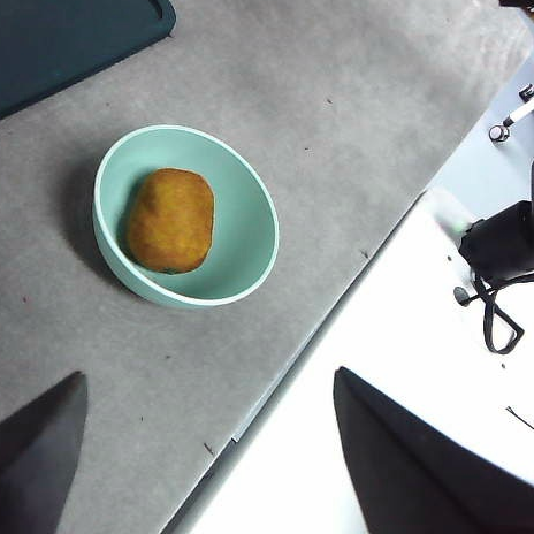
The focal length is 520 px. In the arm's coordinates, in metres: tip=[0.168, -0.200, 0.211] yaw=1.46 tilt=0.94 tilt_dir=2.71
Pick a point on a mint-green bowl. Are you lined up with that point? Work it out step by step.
Mint-green bowl: at (245, 253)
Where the gripper would land if it went straight down: (70, 479)
Gap right in the picture: about 0.088 m
Gap up in the picture: about 0.138 m
Picture right, in the arm's axes = (cos(yaw), sin(yaw)) = (cos(1.46), sin(1.46)) = (0.111, 0.994)
Picture up, in the arm's axes = (-sin(yaw), cos(yaw)) = (-0.994, 0.111)
Move = gap right * picture right + gap up * picture up = 0.088 * (0.111, 0.994) + 0.138 * (-0.994, 0.111) = (-0.127, 0.103) m
New position = tip + move = (0.168, -0.200) + (-0.127, 0.103) = (0.041, -0.097) m
Distance to move = sqrt((-0.127)^2 + 0.103^2) = 0.164 m
Lined up (within 0.02 m)? 0.164 >= 0.02, so no
